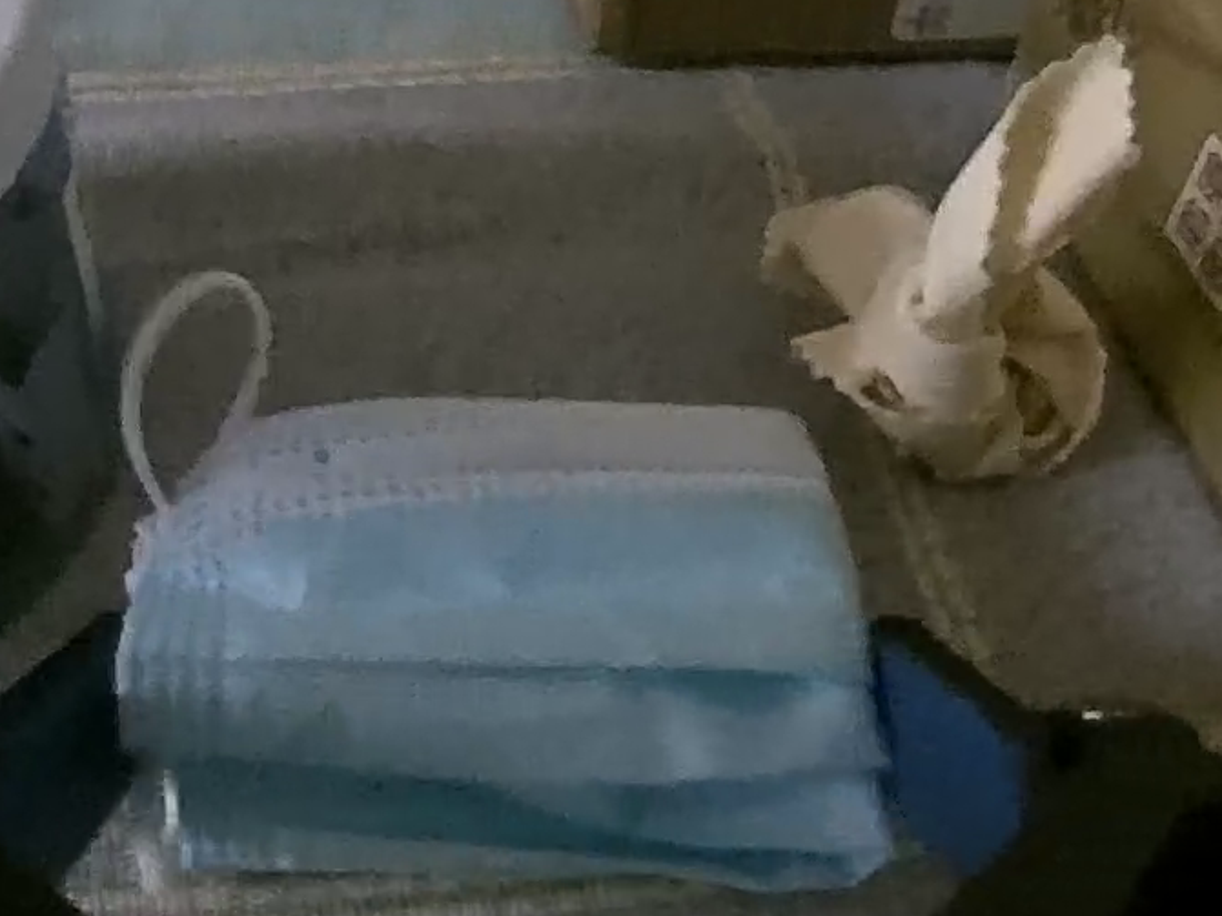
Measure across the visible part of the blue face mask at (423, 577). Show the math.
True size ≈ 7.3 cm
Edges: (133, 567), (858, 594)
Size in the image = √((858 − 133)² + (594 − 567)²) = 726 px
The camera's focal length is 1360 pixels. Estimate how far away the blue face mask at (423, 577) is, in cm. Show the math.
Distance from the camera = focal length × true size / size in the image = 1360 × 7.3 / 726 = 13.7 cm
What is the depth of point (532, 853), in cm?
12.8
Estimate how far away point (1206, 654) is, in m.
0.165
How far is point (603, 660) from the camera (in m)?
0.127
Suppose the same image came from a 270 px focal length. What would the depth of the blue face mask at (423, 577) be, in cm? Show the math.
Distance from the camera = focal length × true size / size in the image = 270 × 7.3 / 726 = 2.7 cm
